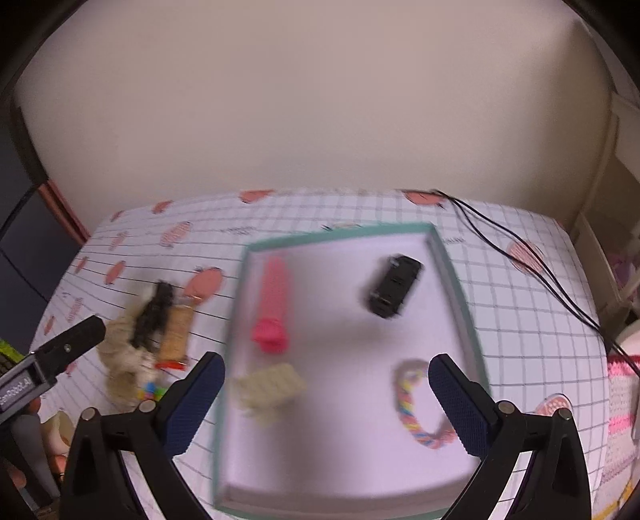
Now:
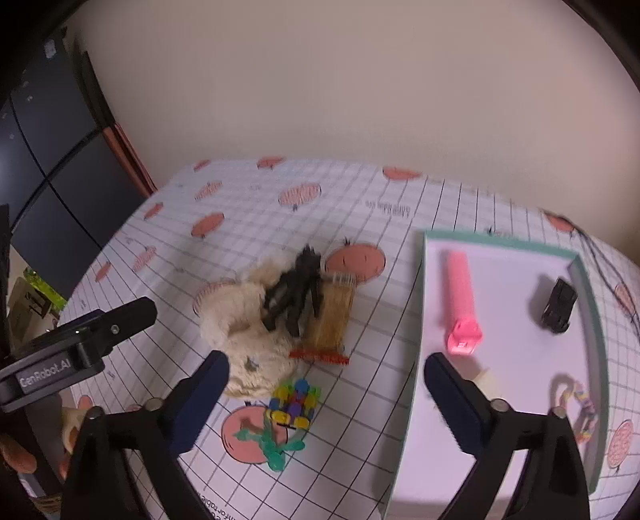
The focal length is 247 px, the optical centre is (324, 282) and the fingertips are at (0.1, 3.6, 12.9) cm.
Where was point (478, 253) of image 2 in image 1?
[306, 252]
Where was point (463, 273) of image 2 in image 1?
[276, 276]
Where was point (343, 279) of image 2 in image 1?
[180, 301]
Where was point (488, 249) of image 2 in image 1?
[313, 246]
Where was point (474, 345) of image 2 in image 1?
[279, 343]
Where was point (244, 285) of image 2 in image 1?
[127, 319]
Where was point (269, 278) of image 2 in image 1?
[138, 310]
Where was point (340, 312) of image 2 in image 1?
[177, 328]
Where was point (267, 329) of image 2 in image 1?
[134, 351]
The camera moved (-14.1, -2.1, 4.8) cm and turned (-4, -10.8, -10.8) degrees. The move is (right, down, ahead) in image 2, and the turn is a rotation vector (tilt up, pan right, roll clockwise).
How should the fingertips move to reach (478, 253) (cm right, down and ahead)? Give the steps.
Same point in image 1: (306, 252)
Lens distortion: too large to triangulate
Depth by eye ≈ 25.0 cm
Right of the camera ≈ 18.3 cm
Down from the camera ≈ -3.5 cm
From the fingertips = (right, down, depth) − fingertips = (18.3, -3.5, 25.0) − (0.1, 3.6, 12.9) = (18.2, -7.1, 12.1) cm
Would closing now pinch that exact spot? no
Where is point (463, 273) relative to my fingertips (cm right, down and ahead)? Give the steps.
Same point in image 1: (276, 276)
Lens distortion: too large to triangulate
Depth by eye ≈ 21.9 cm
Right of the camera ≈ 13.9 cm
Down from the camera ≈ -1.0 cm
From the fingertips = (right, down, depth) − fingertips = (13.9, -1.0, 21.9) − (0.1, 3.6, 12.9) = (13.8, -4.6, 9.0) cm
Would closing now pinch that exact spot? no
